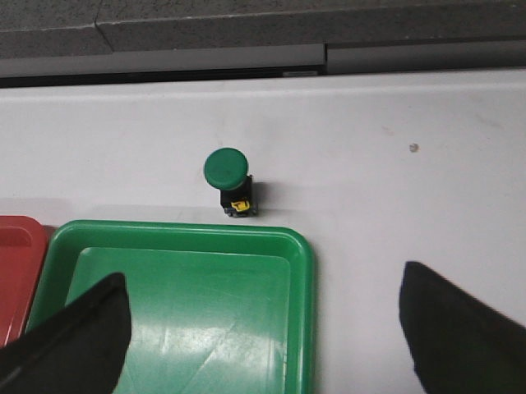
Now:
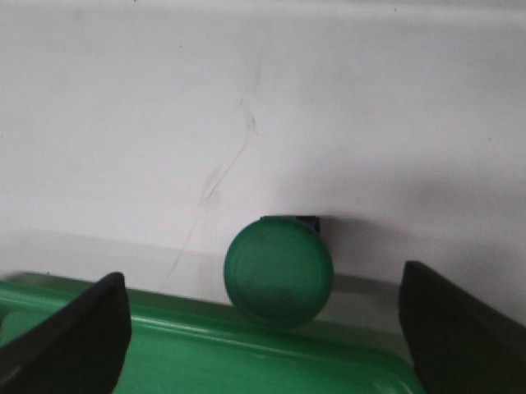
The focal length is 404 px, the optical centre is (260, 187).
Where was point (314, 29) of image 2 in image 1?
[250, 101]
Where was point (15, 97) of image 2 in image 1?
[96, 143]
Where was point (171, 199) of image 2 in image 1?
[178, 182]
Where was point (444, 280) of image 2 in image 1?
on the gripper
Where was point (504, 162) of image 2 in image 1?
[344, 149]
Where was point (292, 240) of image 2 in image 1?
[231, 155]
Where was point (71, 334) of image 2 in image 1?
on the gripper
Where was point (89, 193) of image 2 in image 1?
[134, 184]
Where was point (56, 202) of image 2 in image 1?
[115, 190]
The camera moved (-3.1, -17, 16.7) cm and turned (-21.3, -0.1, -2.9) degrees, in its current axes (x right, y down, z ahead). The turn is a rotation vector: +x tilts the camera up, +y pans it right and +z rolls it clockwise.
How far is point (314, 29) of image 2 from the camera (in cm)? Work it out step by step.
Match in image 1: (250, 101)
Lens distortion: small
Corrected for the turn = (250, 101) rotated by (21.3, 0.1, 2.9) degrees = (258, -79)
Parallax in y = -79 - 29 = -108 px
Pixels from centre = -79 - 187 = -266 px
Depth = (focal length * move down - pixels from centre * move ahead) / parallax = (404 * (-17) - (-266) * 16.7) / (-108) = (-6868 - (-4442.2)) / (-108) = -2425.8 / (-108) = 22.5 cm
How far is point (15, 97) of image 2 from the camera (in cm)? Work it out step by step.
Match in image 1: (96, 143)
Lens distortion: small
Corrected for the turn = (96, 143) rotated by (21.3, 0.1, 2.9) degrees = (83, -33)
Parallax in y = -33 - 97 = -130 px
Pixels from centre = -33 - 187 = -220 px
Depth = (focal length * move down - pixels from centre * move ahead) / parallax = (404 * (-17) - (-220) * 16.7) / (-130) = (-6868 - (-3674)) / (-130) = -3194 / (-130) = 24.6 cm
